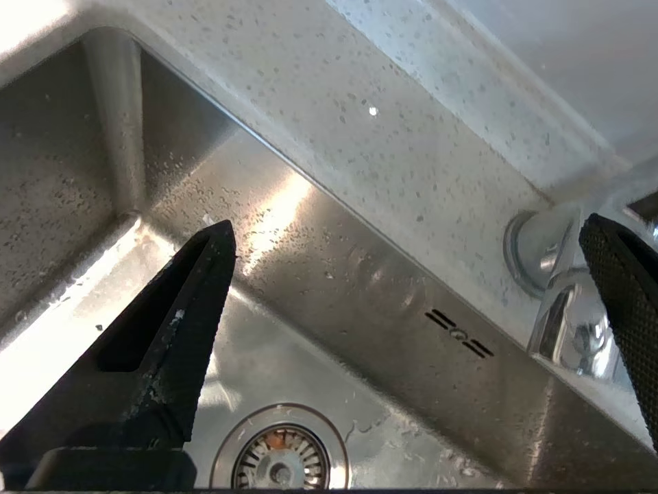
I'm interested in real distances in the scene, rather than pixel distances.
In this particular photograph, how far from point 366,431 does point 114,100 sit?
1.122 feet

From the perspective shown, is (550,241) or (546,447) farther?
(546,447)

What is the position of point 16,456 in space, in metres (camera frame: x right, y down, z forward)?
(-0.043, 0.029, 0.065)

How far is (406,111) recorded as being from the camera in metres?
0.257

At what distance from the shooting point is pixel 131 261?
40.2 centimetres

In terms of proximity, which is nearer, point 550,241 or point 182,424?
point 182,424

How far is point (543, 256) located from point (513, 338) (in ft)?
0.170

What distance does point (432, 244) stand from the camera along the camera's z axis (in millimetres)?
240

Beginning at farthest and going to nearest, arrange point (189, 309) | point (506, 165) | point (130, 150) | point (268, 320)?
point (268, 320) > point (130, 150) > point (506, 165) > point (189, 309)

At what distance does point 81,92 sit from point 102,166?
85 mm

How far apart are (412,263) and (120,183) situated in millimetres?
248

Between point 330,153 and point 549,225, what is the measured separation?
0.124m

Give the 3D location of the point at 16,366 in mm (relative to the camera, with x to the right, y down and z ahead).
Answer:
(-231, 89, 353)

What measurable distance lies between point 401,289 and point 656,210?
140mm

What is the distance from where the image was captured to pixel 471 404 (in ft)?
1.148

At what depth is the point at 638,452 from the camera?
0.885 ft

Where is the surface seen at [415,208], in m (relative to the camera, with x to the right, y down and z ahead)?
(0.048, -0.021, 0.242)

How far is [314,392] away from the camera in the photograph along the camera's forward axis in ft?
1.377

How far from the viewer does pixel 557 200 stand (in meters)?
0.272

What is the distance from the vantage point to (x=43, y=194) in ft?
0.944

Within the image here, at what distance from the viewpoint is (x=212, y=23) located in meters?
0.231

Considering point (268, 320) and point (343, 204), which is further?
point (268, 320)

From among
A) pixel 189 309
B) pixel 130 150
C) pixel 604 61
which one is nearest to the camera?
pixel 189 309
